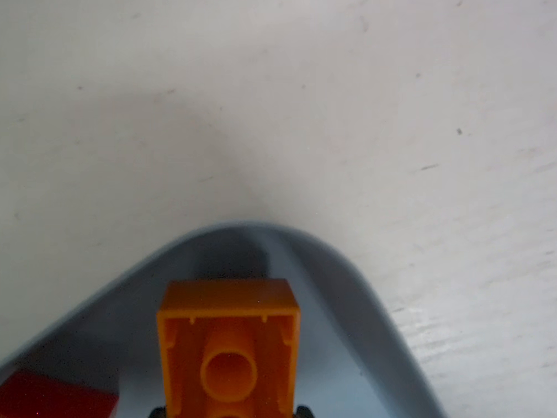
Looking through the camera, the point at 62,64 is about 9.3 cm away.
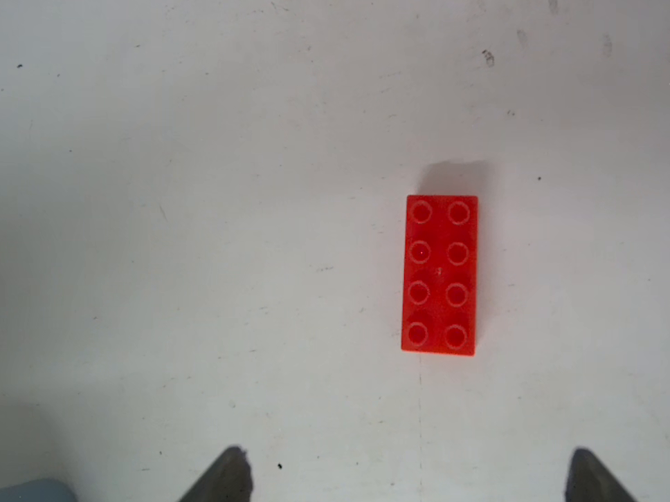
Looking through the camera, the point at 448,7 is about 22.2 cm away.
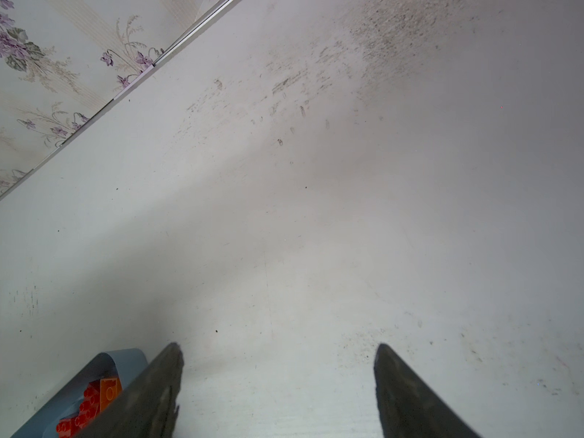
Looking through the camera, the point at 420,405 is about 7.1 cm away.
